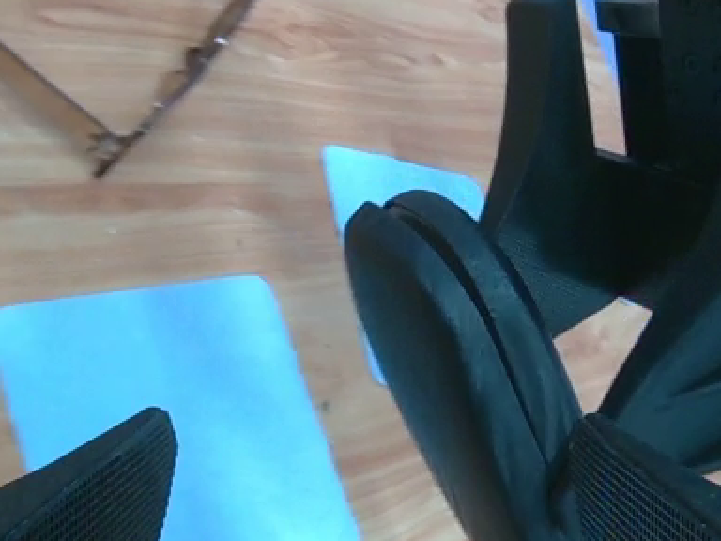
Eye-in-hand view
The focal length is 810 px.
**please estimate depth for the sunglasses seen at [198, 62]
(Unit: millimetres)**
Looks like 384mm.

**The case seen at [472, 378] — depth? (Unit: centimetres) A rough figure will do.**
That's 17cm.

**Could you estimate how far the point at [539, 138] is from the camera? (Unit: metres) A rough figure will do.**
Roughly 0.23m.

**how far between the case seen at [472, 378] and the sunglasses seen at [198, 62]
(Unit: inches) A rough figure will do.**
Looks like 10in.

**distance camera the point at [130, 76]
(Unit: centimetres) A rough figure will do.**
That's 39cm.

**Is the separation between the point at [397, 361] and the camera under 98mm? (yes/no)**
no

